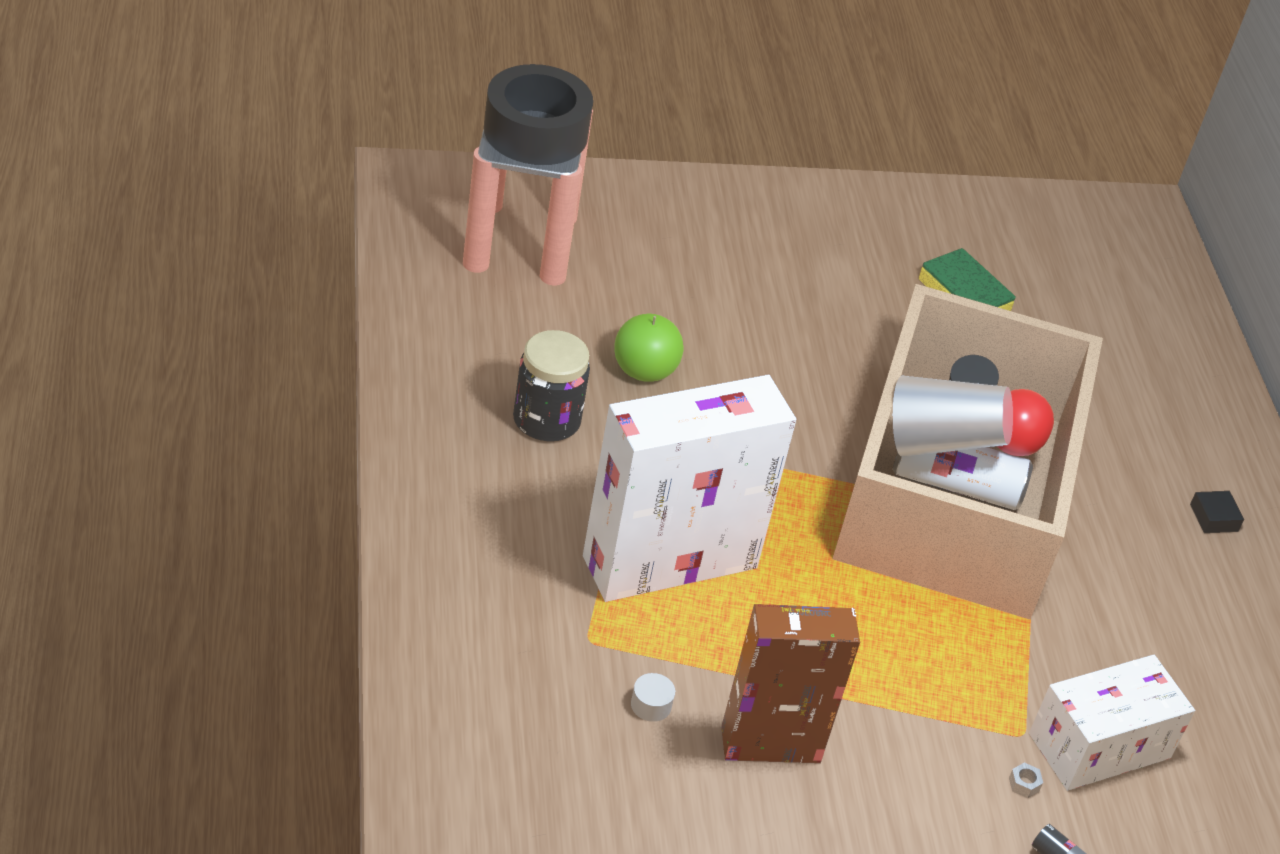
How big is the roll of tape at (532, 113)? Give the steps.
Actual size: about 10.8 cm
Opposite edges: (486, 107), (589, 122)
Apparent size = sqrt((589 - 486)^2 + (122 - 107)^2) = 104 px
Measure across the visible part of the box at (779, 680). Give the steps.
Actual size: about 9.6 cm
Opposite edges: (736, 669), (841, 697)
Apparent size = sqrt((841 - 736)^2 + (697 - 669)^2) = 109 px
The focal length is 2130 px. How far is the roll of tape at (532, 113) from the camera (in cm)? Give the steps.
Depth = focal length * actual size / apparent size = 2130 * 10.8 / 104 = 221.2 cm
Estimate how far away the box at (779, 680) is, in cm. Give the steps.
Depth = focal length * actual size / apparent size = 2130 * 9.6 / 109 = 187.6 cm
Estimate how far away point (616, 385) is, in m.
2.227
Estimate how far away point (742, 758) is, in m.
1.900
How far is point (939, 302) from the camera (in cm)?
221.3
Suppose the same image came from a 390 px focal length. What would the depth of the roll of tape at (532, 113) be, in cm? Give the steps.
Depth = focal length * actual size / apparent size = 390 * 10.8 / 104 = 40.5 cm
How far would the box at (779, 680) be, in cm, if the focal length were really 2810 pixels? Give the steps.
Depth = focal length * actual size / apparent size = 2810 * 9.6 / 109 = 247.5 cm
